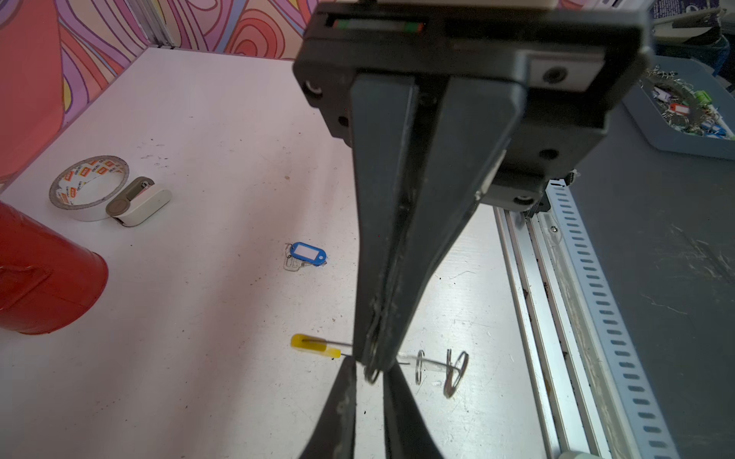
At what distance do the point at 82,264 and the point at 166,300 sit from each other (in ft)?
0.291

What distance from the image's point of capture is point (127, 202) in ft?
1.085

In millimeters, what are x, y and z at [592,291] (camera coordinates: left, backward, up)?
(-288, -333, -80)

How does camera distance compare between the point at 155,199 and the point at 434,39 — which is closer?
the point at 434,39

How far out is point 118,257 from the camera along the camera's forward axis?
1.052 feet

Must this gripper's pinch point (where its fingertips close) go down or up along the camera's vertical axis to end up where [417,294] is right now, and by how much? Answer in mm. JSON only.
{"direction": "up", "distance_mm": 33}

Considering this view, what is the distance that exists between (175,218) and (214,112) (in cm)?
21.8

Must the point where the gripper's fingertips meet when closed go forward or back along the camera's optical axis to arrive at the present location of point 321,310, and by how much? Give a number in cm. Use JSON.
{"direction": "forward", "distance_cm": 20.8}

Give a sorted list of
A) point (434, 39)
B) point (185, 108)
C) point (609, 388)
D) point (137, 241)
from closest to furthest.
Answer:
point (434, 39) → point (609, 388) → point (137, 241) → point (185, 108)

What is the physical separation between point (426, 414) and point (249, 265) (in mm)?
255

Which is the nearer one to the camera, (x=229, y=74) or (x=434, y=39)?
(x=434, y=39)

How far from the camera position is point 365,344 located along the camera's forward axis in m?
0.076

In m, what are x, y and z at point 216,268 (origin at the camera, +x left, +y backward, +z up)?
(0.191, -0.321, -0.050)

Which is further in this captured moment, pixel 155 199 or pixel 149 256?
pixel 155 199

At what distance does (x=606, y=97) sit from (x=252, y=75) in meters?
0.611

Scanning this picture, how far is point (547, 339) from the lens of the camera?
0.991 ft

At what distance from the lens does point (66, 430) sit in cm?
23.5

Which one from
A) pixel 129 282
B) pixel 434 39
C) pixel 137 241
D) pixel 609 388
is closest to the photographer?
pixel 434 39

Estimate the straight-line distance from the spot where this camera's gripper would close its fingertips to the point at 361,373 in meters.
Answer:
0.200

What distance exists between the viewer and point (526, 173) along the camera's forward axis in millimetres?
105

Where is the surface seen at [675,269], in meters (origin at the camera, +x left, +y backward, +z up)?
(-0.423, -0.355, -0.057)

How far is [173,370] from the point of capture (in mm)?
264

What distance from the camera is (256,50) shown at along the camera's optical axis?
632mm

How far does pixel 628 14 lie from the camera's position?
0.066 m

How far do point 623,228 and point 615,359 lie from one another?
19.7 cm

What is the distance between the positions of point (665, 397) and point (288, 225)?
471 millimetres

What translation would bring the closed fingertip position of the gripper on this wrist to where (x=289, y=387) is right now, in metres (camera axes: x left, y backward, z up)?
(0.081, -0.168, -0.103)
